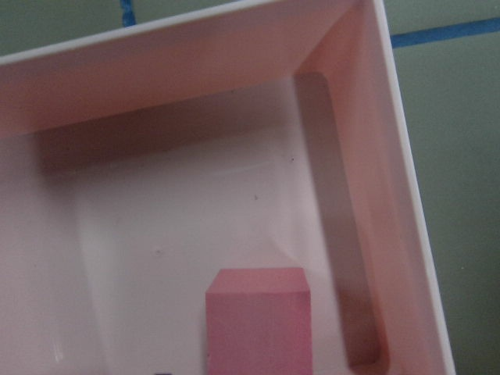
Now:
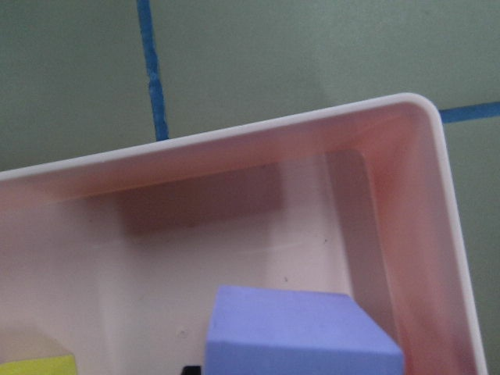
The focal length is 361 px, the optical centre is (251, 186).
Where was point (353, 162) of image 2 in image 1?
[317, 84]
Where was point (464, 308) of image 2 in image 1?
[405, 173]
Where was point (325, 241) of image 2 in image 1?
[292, 160]
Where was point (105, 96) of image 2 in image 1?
[79, 28]
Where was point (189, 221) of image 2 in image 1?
[163, 145]
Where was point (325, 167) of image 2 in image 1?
[291, 90]
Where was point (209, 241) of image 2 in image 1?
[182, 163]
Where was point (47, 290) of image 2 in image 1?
[26, 216]
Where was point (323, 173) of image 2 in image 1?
[289, 96]
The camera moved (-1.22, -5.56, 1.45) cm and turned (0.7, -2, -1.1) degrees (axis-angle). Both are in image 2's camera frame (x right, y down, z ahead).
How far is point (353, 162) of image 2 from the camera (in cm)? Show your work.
Same point in image 1: (317, 84)
Lens distortion: small
Corrected for the turn = (317, 84) rotated by (-0.7, 2, 1.1) degrees = (332, 89)
Disparity in y = 89 - 162 = -73 px
Pixels from centre = 89 - 186 = -97 px
Depth = (focal length × move down - pixels from centre × move ahead) / disparity = (361 × (-5.56) - (-97) × 1.45) / (-73) = (-2007.16 - (-140.65)) / (-73) = -1866.51 / (-73) = 25.6 cm
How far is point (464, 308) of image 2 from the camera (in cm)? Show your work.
Same point in image 1: (405, 173)
Lens distortion: small
Corrected for the turn = (405, 173) rotated by (-0.7, 2, 1.1) degrees = (420, 180)
Disparity in y = 180 - 308 = -128 px
Pixels from centre = 180 - 186 = -6 px
Depth = (focal length × move down - pixels from centre × move ahead) / disparity = (361 × (-5.56) - (-6) × 1.45) / (-128) = (-2007.16 - (-8.7)) / (-128) = -1998.46 / (-128) = 15.6 cm
